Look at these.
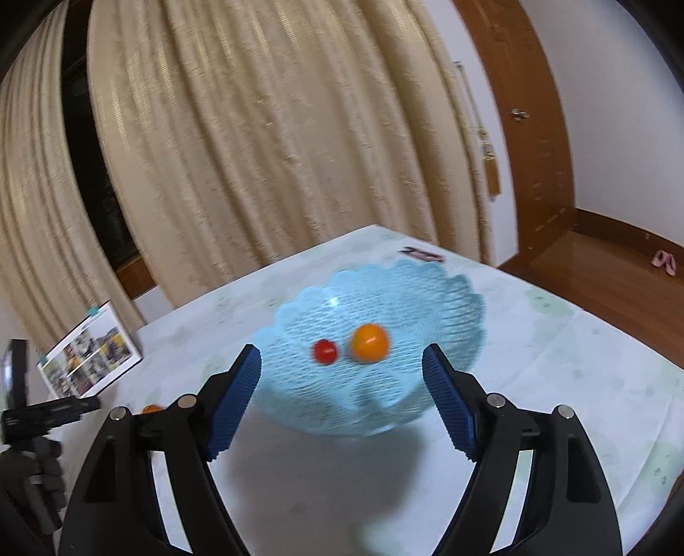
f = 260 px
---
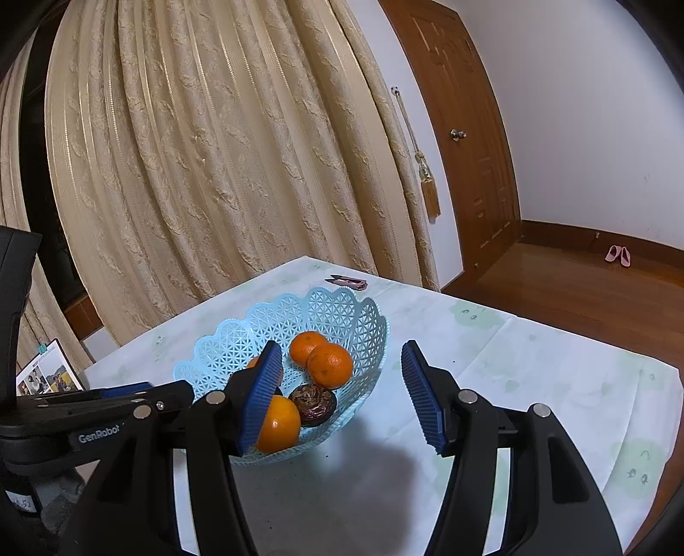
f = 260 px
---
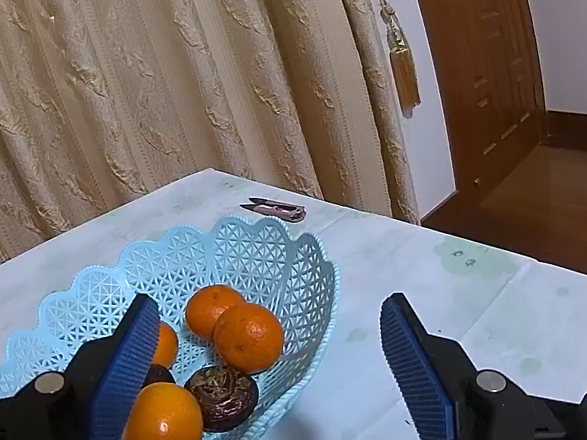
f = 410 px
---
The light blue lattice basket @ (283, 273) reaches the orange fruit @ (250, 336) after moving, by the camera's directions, 1.9 centimetres left, 2.5 centimetres down and 4.8 centimetres back.
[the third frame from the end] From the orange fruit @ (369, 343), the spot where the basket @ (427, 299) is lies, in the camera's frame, 6.4 centimetres right, 3.9 centimetres up and 2.4 centimetres forward.
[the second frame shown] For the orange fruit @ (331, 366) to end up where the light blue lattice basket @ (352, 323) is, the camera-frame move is 1.9 centimetres right, 2.7 centimetres up and 4.8 centimetres forward.
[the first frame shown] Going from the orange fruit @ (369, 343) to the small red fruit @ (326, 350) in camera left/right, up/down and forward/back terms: 4.2 centimetres left, 1.3 centimetres down and 1.9 centimetres forward.
